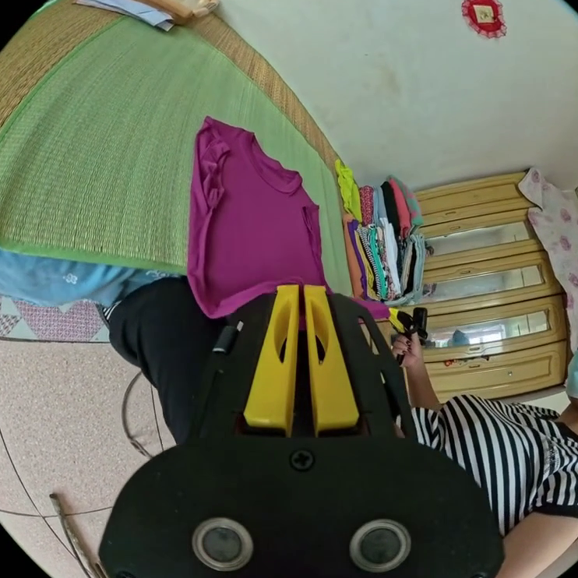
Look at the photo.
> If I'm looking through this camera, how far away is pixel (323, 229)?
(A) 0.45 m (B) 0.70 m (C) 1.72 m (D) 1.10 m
(D)
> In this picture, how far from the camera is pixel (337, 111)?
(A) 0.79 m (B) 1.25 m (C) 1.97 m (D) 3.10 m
(B)
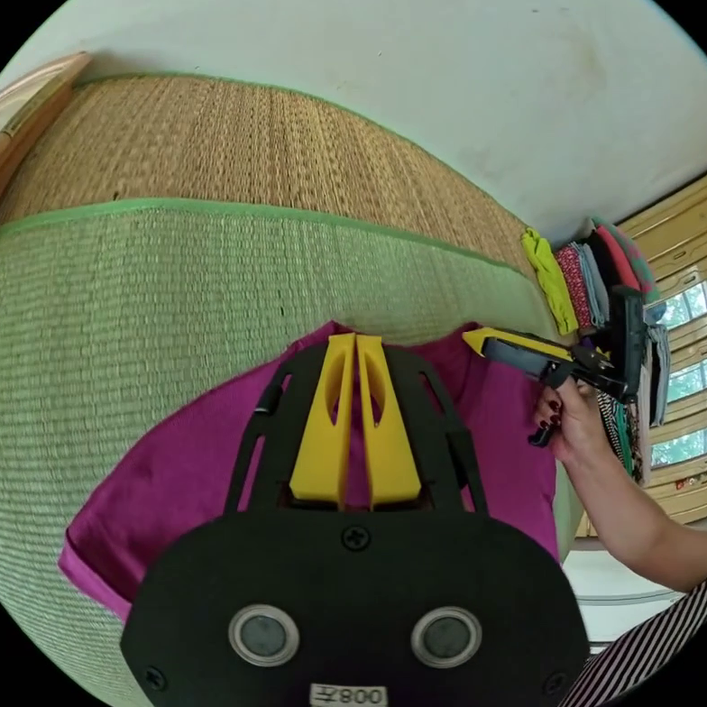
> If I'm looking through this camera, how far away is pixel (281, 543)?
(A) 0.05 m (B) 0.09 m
(A)
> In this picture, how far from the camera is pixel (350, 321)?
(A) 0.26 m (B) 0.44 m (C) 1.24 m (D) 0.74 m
(A)
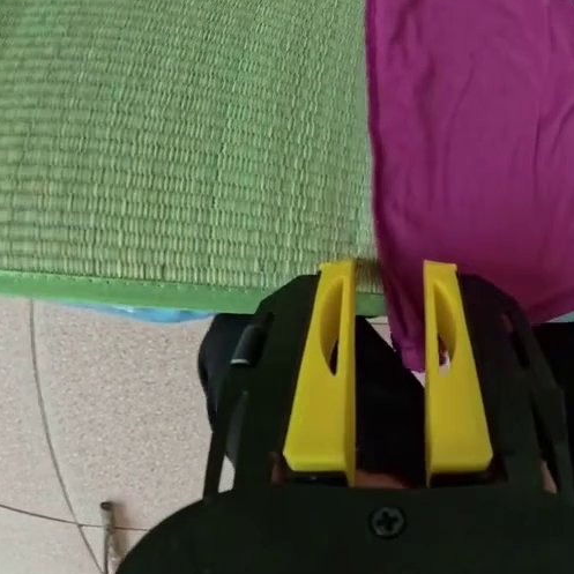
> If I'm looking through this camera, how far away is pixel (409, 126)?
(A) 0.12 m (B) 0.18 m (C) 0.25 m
(C)
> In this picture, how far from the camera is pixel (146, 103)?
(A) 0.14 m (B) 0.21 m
(B)
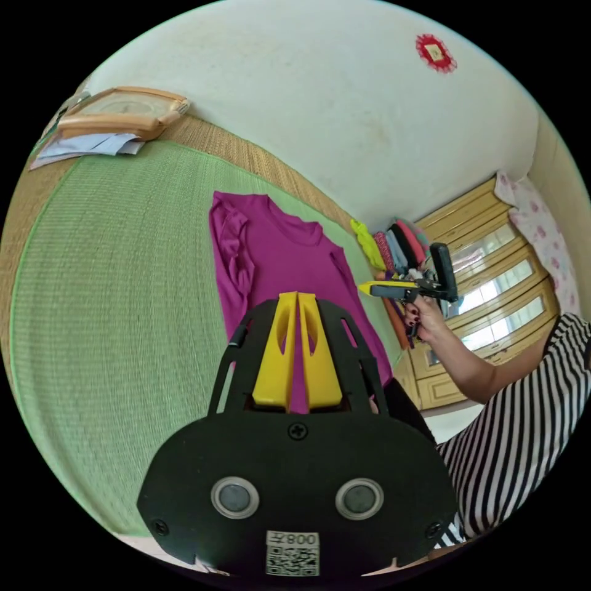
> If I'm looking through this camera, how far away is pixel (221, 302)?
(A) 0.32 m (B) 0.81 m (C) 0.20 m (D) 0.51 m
(A)
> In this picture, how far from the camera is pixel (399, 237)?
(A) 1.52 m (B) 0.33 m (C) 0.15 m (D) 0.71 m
(A)
